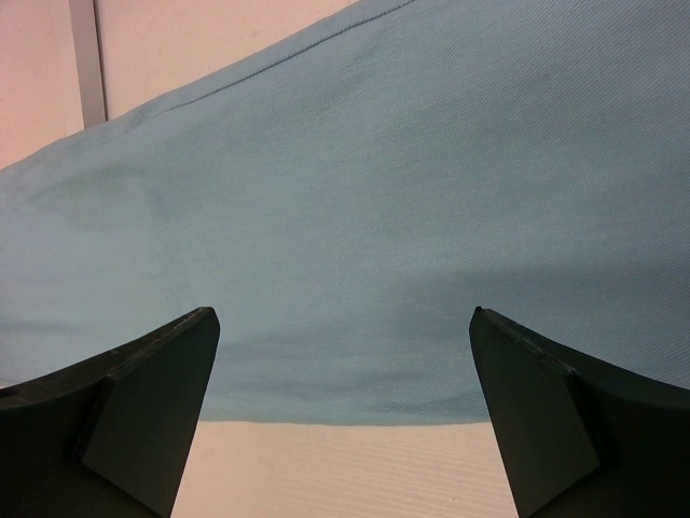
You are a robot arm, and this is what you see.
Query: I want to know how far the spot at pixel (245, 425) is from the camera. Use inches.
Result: 13.0 in or so.
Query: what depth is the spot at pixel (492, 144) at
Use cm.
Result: The spot at pixel (492, 144) sits about 21.7 cm away.
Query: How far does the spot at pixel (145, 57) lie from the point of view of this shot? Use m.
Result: Around 0.318 m.
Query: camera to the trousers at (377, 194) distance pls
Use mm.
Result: The depth is 249 mm.
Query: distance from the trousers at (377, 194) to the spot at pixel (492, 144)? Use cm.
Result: It comes to 6.8 cm.
